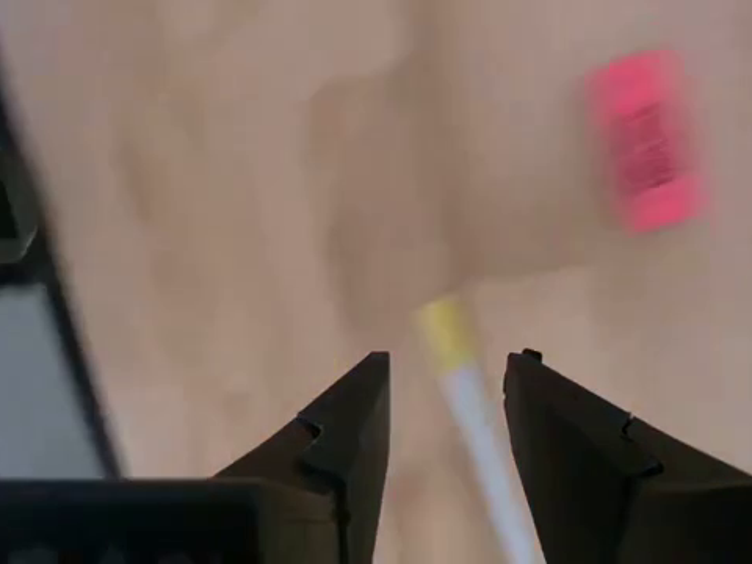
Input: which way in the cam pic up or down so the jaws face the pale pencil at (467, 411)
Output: down
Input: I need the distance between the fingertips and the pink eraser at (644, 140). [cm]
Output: roughly 9.5 cm
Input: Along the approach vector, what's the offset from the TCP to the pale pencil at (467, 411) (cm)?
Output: roughly 6.6 cm
